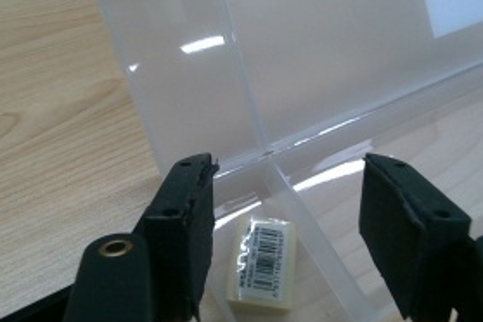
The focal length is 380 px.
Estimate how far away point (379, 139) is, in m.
0.186
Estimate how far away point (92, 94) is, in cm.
18.9
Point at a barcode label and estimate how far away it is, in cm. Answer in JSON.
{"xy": [262, 260], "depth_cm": 13.7}
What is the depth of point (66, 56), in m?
0.202
